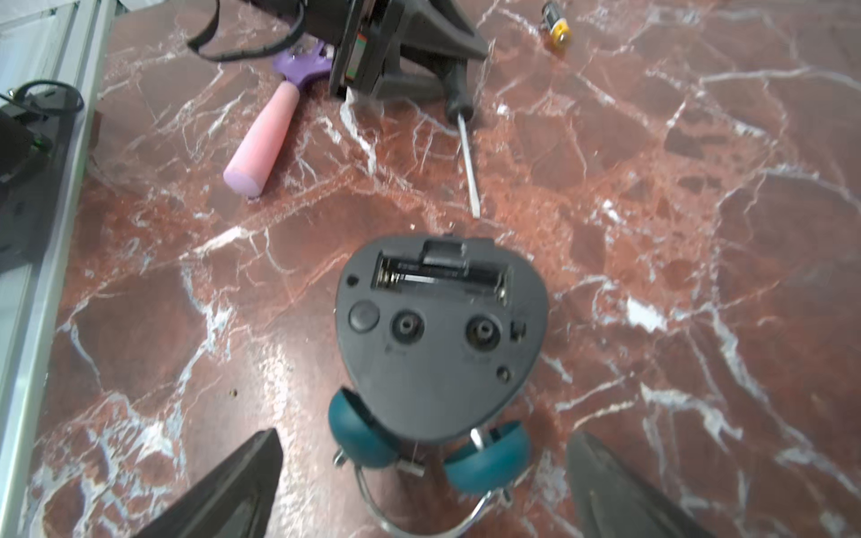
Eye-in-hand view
Sweeping right in the camera image, does the gripper travel toward or away from the pink handle? -> Away from
Looking at this photo directly, which side of the picture is the pink handle on, right or left? -> Left
Trimming the picture strip by strip from its bottom, does the pink handle survive longer than the battery seen at [560, 25]? -> No
If every pixel's x were replaced by width minus x, which side would the battery seen at [560, 25] land on, left or right? -> Left
